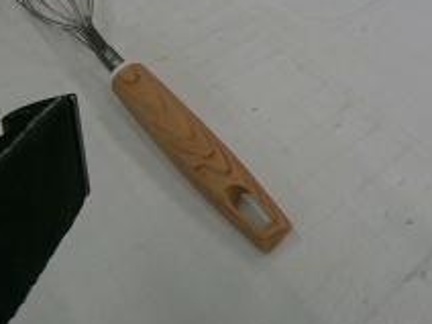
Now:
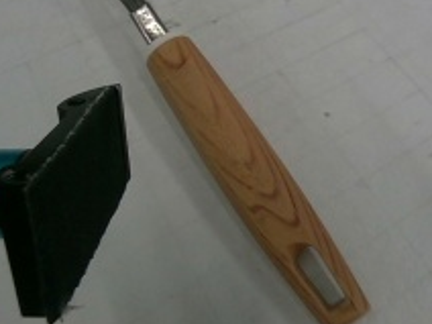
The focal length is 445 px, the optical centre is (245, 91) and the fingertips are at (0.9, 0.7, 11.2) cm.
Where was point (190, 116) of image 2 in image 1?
[146, 113]
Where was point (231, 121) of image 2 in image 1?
[176, 112]
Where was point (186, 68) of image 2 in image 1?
[140, 82]
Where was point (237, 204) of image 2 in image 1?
[185, 170]
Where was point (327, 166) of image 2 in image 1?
[256, 143]
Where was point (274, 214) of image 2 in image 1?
[212, 169]
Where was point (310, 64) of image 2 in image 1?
[239, 77]
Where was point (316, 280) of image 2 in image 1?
[250, 215]
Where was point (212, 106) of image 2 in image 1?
[161, 104]
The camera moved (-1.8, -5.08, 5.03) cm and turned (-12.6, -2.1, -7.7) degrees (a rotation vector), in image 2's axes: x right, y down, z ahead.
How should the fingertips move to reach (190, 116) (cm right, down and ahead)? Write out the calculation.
Same point in image 1: (146, 113)
Lens distortion: small
With the camera's turn undone = (146, 113) rotated by (12.6, 2.1, 7.7) degrees = (166, 2)
Disparity in y = 2 - 116 = -114 px
Pixels from centre = 2 - 91 = -89 px
Depth = (focal length · move down - pixels from centre · move ahead) / disparity = (445 · (-5.08) - (-89) · 5.03) / (-114) = (-2260.6 - (-447.67)) / (-114) = -1812.93 / (-114) = 15.9 cm
Right of the camera = (x - centre x) · depth / focal length = (190 - 245) · 15.9 / 445 = -2.0 cm
Down from the camera = (y - centre y) · depth / focal length = (116 - 91) · 15.9 / 445 = 0.9 cm
Offset = (right, down, depth) - fingertips = (-2.0, 0.9, 15.9) - (0.9, 0.7, 11.2) = (-2.9, 0.2, 4.7) cm
Between the fingers? no
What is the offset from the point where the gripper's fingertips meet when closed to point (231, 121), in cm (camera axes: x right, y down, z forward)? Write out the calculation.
Same point in image 1: (176, 112)
Lens distortion: small
With the camera's turn undone = (176, 112) rotated by (12.6, 2.1, 7.7) degrees = (196, 5)
Disparity in y = 5 - 121 = -116 px
Pixels from centre = 5 - 91 = -86 px
Depth = (focal length · move down - pixels from centre · move ahead) / disparity = (445 · (-5.08) - (-86) · 5.03) / (-116) = (-2260.6 - (-432.58)) / (-116) = -1828.02 / (-116) = 15.8 cm
Right of the camera = (x - centre x) · depth / focal length = (231 - 245) · 15.8 / 445 = -0.5 cm
Down from the camera = (y - centre y) · depth / focal length = (121 - 91) · 15.8 / 445 = 1.1 cm
Offset = (right, down, depth) - fingertips = (-0.5, 1.1, 15.8) - (0.9, 0.7, 11.2) = (-1.4, 0.4, 4.6) cm
Between the fingers? no
